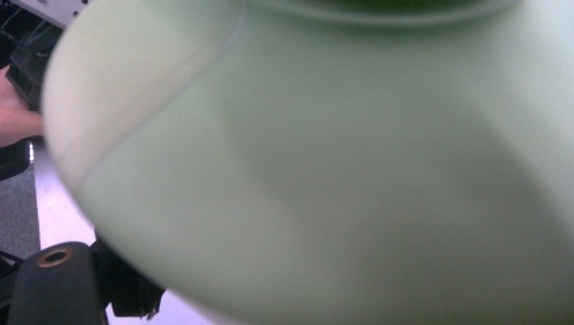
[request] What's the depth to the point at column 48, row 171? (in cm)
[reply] 28.6 cm
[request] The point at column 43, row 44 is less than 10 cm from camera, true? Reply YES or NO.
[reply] NO
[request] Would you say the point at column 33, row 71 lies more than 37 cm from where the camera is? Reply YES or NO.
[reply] NO
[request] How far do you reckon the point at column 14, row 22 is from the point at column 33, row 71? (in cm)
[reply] 3.3 cm
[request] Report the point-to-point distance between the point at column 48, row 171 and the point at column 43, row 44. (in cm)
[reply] 13.5 cm
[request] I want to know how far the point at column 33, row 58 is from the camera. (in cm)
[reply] 21.3 cm
